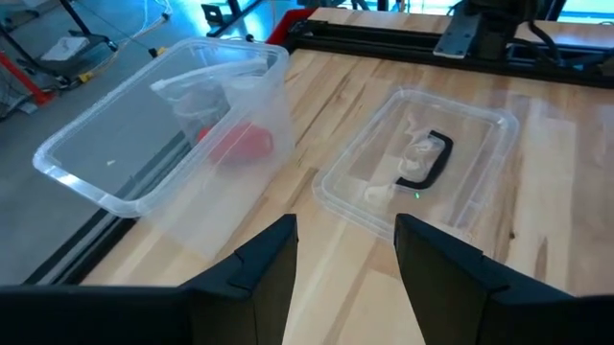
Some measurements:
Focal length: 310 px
Depth-wise, of point (112, 99) and point (527, 74), the nearer is point (112, 99).
Depth-wise, of point (438, 196) and point (441, 258), the nearer is point (441, 258).
Depth-wise, of point (53, 296) and point (169, 16), the nearer is point (53, 296).
The actual distance between point (527, 74) and point (112, 99) is close to 58.9 cm.
Point (169, 16) and point (53, 296) sit about 375.7 cm from each other.
